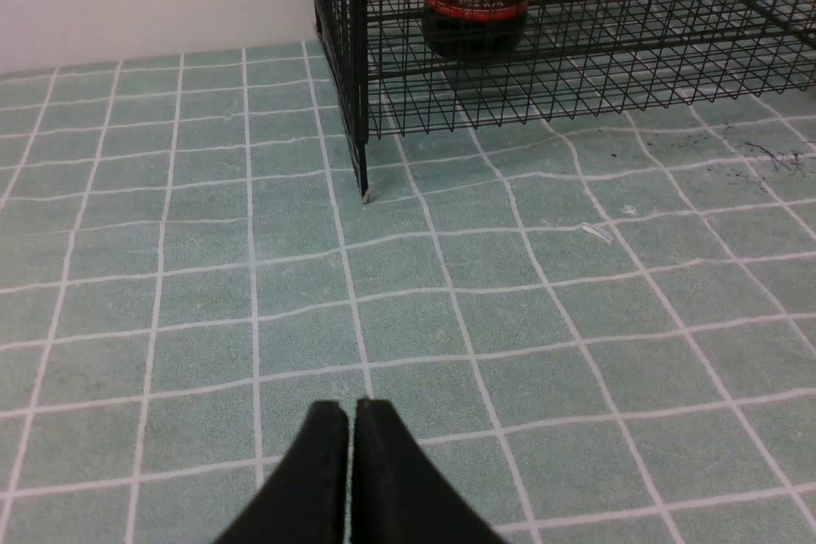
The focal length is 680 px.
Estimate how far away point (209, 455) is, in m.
0.26
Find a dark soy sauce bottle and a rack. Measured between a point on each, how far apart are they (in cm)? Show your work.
Dark soy sauce bottle: pixel (471, 27), depth ≈ 39.8 cm
Rack: pixel (625, 70), depth ≈ 47.5 cm
Difference in the image plane ≈ 12.2 cm
Depth difference = 47.5 - 39.8 = 7.7 cm
Total distance = √(difference in the image plane² + depth difference²) = √(12.2² + 7.7²) = 14.4 cm
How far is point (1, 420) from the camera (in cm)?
27.3
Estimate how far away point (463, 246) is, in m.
0.34
